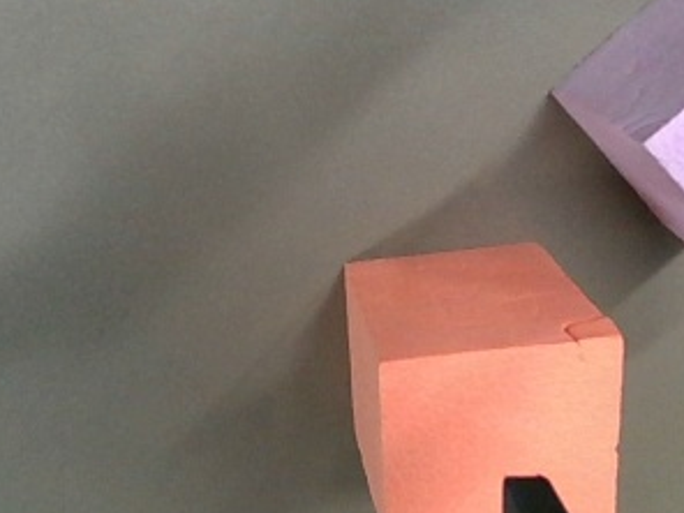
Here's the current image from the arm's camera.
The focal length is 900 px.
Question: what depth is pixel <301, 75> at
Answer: About 242 millimeters

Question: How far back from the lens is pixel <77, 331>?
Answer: About 263 millimeters

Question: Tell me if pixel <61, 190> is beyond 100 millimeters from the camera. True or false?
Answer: True

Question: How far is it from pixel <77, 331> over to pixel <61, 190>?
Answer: About 44 millimeters

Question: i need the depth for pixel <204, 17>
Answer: About 232 millimeters

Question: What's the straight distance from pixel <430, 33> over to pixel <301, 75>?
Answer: About 37 millimeters

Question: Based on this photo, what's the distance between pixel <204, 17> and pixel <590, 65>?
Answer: About 106 millimeters

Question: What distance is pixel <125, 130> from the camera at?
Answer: About 241 millimeters

